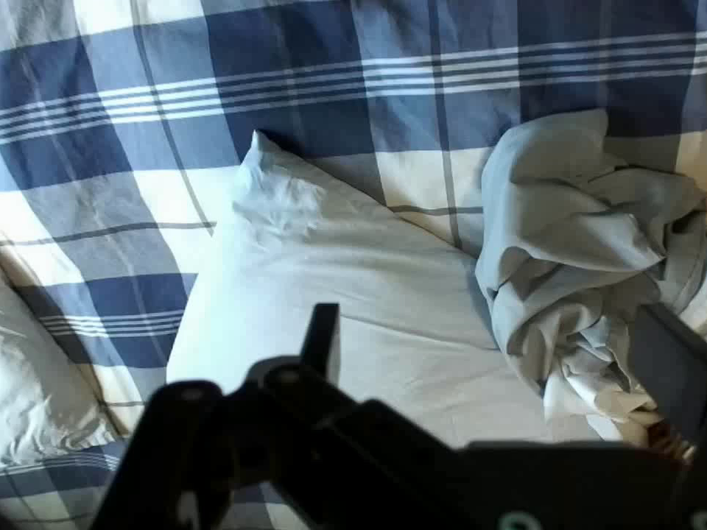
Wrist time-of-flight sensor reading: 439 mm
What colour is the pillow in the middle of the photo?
The pillow is white.
Estimate the camera's range to the point at (x=624, y=87).
50.5 centimetres.
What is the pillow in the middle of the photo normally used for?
Resting your head on
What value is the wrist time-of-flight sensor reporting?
The wrist time-of-flight sensor reports 439 mm.
What is the distance between the camera and the pillow case at (x=568, y=213)?
49.4 centimetres.
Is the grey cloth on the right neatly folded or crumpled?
Crumpled
